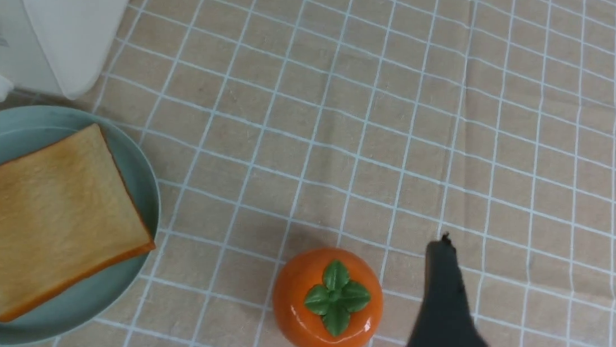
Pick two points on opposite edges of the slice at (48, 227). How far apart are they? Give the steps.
Real span ≈ 10.8 cm
Edge pixels: (16, 159), (75, 283)
Span in the image = √((75 - 16)² + (283 - 159)²) = 137 px
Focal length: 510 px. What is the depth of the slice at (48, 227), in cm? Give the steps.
Distance from the camera = focal length · real span / span in the image = 510 · 10.8 / 137 = 40.2 cm
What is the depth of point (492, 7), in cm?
62.0
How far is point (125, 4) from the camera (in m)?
0.457
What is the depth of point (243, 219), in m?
0.452
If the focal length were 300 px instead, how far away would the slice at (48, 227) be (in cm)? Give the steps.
Distance from the camera = focal length · real span / span in the image = 300 · 10.8 / 137 = 23.6 cm
